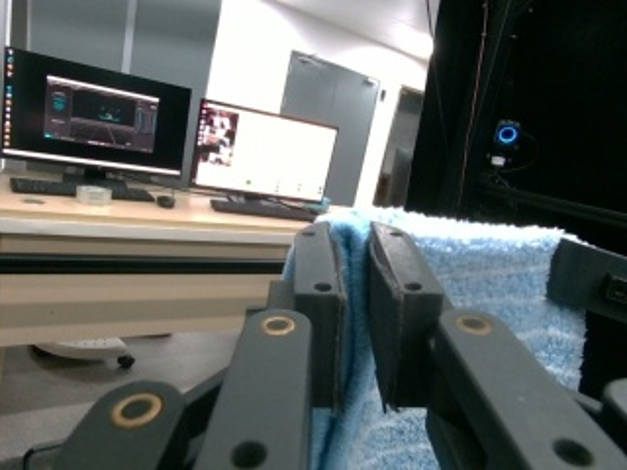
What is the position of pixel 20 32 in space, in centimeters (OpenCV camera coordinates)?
(-105.5, -73.0, 149.4)

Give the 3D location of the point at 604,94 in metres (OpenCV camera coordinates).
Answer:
(0.830, -0.400, 1.224)

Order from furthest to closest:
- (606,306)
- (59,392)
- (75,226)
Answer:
(59,392)
(75,226)
(606,306)

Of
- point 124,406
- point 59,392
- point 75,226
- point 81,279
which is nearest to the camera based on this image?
point 124,406

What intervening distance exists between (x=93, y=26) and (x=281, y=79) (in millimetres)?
2857

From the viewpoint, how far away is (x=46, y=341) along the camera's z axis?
126.0cm

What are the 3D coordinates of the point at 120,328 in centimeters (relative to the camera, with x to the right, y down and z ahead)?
(-63.3, 30.5, 137.4)

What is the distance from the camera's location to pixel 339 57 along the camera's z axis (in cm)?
458.6

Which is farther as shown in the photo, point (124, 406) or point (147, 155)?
point (147, 155)

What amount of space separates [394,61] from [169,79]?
12.403 feet

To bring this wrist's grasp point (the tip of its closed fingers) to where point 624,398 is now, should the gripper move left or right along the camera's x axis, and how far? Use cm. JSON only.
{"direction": "right", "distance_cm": 3.4}

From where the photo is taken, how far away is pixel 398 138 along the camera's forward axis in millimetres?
5373

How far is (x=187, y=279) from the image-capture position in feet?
4.756

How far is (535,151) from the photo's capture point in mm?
1402

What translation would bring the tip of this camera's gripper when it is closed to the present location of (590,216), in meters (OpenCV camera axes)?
(0.783, -0.061, 1.110)

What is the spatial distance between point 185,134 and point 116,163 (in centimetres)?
28.2

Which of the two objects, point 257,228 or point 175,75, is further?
point 175,75

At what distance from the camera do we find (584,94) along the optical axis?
1269 mm

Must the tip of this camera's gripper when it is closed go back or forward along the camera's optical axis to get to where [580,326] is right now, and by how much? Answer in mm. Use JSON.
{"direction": "forward", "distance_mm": 58}

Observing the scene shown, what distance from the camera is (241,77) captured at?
409.5 cm

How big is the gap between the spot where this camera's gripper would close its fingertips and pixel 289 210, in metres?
1.702

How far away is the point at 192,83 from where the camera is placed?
185.3 centimetres

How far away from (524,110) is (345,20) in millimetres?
3420

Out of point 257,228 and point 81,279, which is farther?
point 257,228

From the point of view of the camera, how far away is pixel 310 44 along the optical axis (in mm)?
4370

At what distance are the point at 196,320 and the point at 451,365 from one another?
154.0cm

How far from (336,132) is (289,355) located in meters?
1.892
